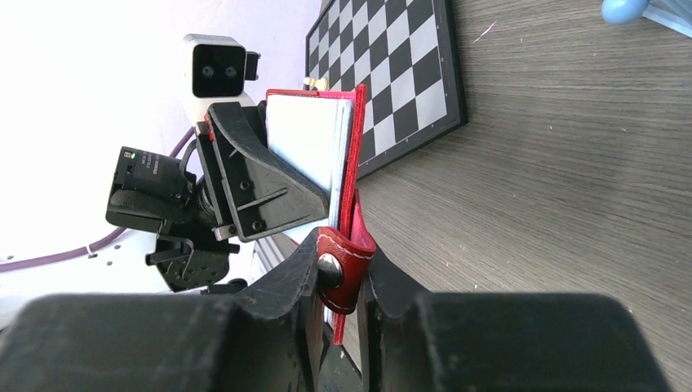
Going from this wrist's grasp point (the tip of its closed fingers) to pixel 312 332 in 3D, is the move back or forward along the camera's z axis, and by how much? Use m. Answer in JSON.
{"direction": "back", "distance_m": 0.065}

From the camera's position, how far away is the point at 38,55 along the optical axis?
535mm

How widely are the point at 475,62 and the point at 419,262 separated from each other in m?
0.19

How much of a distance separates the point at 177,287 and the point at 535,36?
0.39 meters

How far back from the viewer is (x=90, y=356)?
3.0cm

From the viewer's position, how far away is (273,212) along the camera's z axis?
234 mm

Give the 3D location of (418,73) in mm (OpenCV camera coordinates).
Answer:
(68, -120, 342)

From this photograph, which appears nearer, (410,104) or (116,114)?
(410,104)

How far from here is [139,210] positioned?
0.30 metres

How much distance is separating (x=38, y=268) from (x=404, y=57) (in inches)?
16.20

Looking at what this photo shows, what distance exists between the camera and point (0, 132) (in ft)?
1.79

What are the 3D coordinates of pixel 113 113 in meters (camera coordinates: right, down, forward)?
(-0.404, -0.144, 0.600)

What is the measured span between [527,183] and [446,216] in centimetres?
8.2

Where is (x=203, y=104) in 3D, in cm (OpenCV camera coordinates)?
(-11.2, -7.2, 27.2)

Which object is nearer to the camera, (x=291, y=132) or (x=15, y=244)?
(x=291, y=132)

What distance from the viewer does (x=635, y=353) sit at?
3.1cm

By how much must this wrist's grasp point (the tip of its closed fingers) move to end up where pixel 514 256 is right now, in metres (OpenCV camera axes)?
(0.124, 0.026, 0.106)

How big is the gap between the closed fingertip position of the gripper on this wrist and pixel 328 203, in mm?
47

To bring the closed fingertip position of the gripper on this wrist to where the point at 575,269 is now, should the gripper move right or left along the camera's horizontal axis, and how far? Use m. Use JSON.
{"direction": "right", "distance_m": 0.145}

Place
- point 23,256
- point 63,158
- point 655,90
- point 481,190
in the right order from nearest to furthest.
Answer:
point 655,90 → point 481,190 → point 23,256 → point 63,158

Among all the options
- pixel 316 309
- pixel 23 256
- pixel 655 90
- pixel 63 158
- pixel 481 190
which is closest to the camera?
pixel 316 309

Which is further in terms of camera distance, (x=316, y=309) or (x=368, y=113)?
(x=368, y=113)

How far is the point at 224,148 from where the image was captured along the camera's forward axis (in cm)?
24.6

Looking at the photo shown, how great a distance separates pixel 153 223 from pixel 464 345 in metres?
0.34

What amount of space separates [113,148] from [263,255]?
0.35 meters

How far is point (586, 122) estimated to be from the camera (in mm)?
222

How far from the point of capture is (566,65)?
0.24 meters
